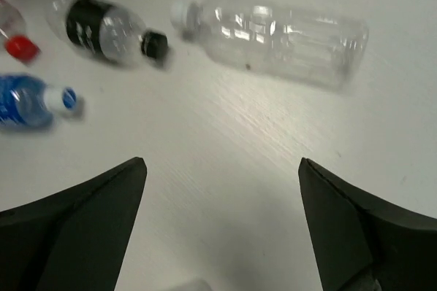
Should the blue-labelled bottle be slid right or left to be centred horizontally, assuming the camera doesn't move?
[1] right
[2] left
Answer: [1]
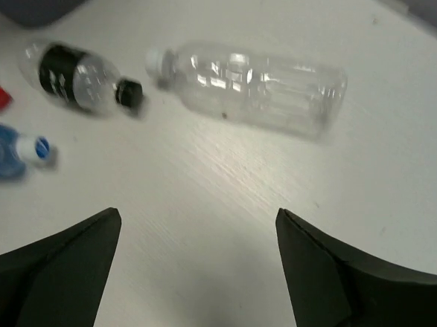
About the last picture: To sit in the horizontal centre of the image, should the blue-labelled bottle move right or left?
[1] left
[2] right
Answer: [2]
